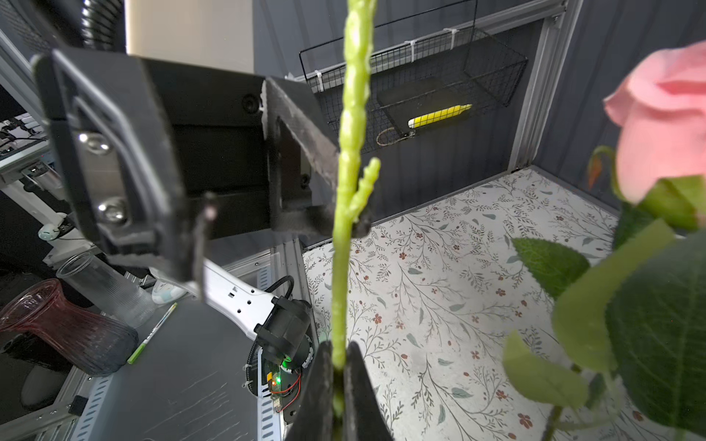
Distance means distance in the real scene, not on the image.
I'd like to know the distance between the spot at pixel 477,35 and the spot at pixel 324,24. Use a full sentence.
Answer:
The distance from the spot at pixel 477,35 to the spot at pixel 324,24 is 32.8 cm.
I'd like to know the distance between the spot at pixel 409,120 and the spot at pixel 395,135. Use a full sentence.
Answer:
The distance from the spot at pixel 409,120 to the spot at pixel 395,135 is 3.7 cm.
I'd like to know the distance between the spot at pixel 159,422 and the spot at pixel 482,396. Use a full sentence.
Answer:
The distance from the spot at pixel 159,422 to the spot at pixel 482,396 is 57.1 cm.
